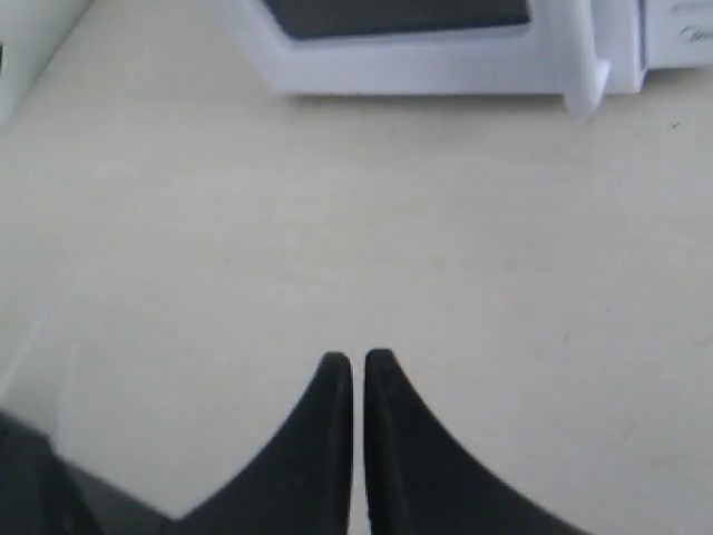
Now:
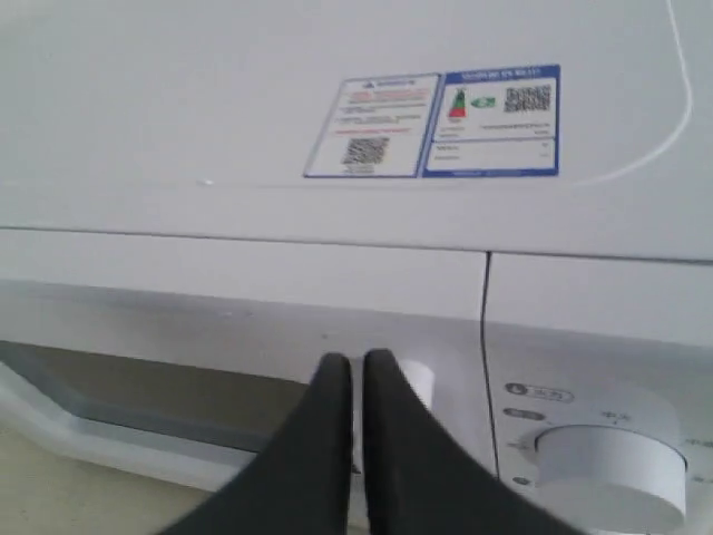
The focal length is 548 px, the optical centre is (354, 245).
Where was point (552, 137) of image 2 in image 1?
out of view
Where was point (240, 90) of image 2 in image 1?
out of view
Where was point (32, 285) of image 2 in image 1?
out of view
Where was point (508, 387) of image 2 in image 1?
out of view
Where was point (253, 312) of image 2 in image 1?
out of view
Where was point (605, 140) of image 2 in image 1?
out of view
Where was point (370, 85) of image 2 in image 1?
out of view
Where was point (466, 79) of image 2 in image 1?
out of view
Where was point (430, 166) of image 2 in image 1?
out of view
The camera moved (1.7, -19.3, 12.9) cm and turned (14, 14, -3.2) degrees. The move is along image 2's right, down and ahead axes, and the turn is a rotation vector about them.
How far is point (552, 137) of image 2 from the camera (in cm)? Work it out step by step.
Same point in image 1: out of view, so can't triangulate
Estimated depth ≈ 20.0 cm
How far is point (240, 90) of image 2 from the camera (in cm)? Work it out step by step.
Same point in image 1: out of view, so can't triangulate
Estimated depth ≈ 28.1 cm
